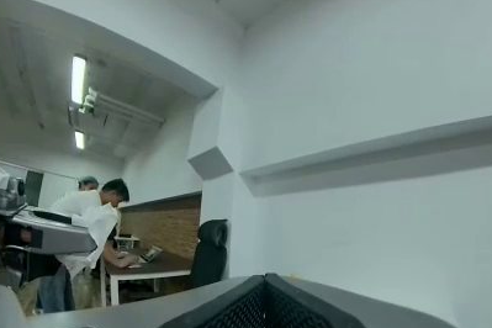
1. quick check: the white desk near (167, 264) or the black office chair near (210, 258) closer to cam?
the black office chair
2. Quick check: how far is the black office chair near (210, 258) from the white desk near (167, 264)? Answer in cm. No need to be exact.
79 cm
